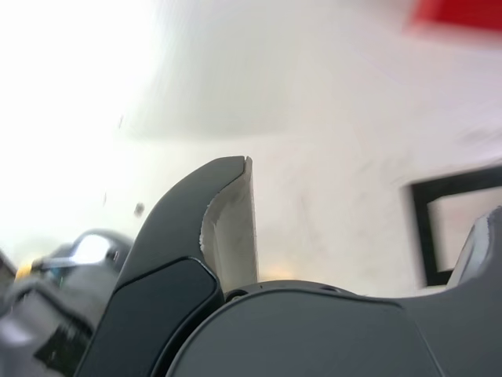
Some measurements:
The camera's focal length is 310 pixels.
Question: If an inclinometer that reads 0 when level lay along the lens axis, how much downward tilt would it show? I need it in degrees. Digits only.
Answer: 59

